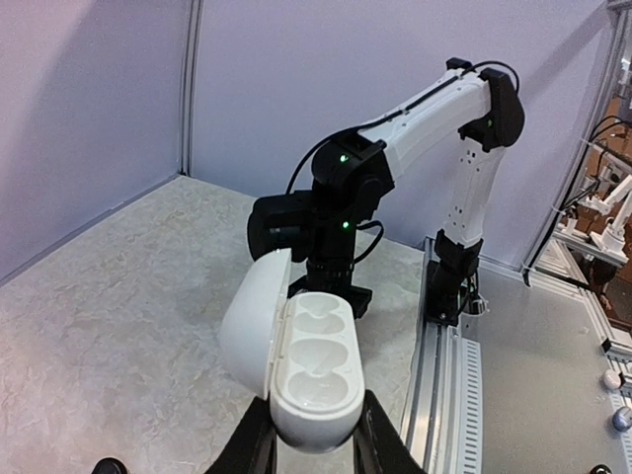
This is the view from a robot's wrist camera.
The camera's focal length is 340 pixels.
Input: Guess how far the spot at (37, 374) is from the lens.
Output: 33.2 cm
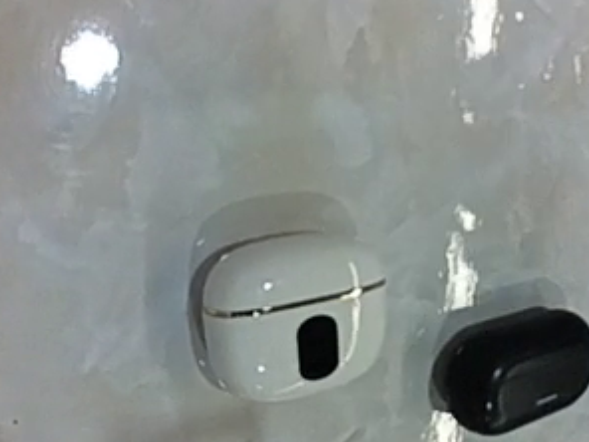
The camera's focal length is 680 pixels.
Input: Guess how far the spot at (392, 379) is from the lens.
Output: 22.2 cm
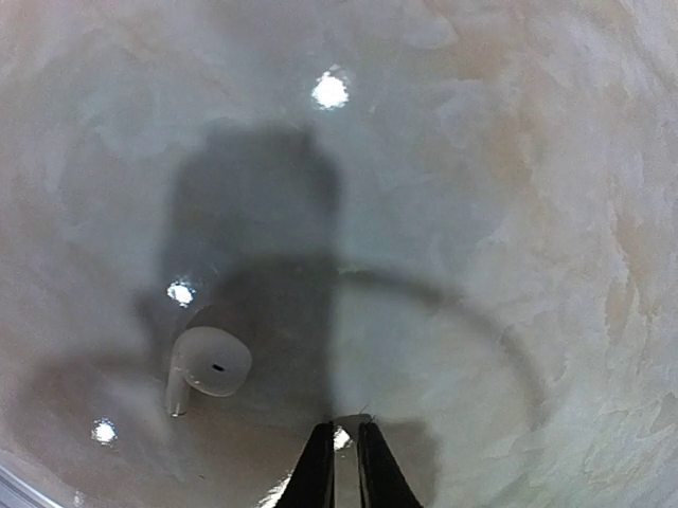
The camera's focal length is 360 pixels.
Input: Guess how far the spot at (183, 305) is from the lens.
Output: 8.0 cm
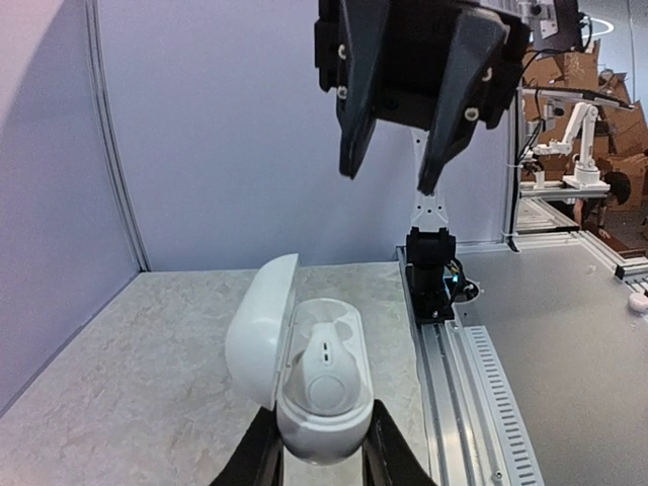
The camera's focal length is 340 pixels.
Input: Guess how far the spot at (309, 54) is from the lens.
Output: 69.0 cm
